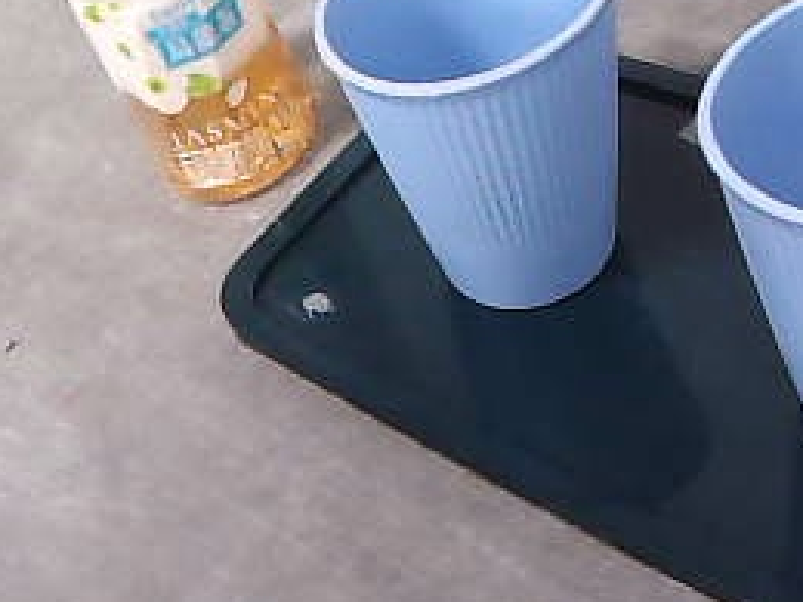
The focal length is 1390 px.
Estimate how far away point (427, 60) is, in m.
0.426
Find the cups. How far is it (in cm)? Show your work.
Position in the image: (486, 84)
Endpoints: (350, 100), (616, 100)
Apparent size = 616 − 350 = 266 px
Physical size ≈ 7.3 cm
Depth = focal length × physical size / apparent size = 1390 × 7.3 / 266 = 38.1 cm
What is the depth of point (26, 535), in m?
0.460
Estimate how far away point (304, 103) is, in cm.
51.5
